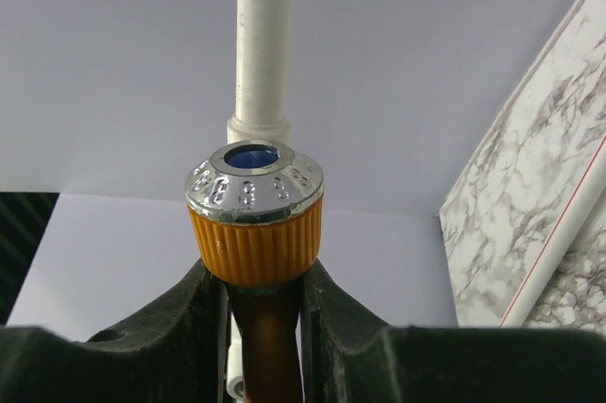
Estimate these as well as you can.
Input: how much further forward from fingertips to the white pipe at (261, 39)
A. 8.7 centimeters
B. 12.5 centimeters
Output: A.
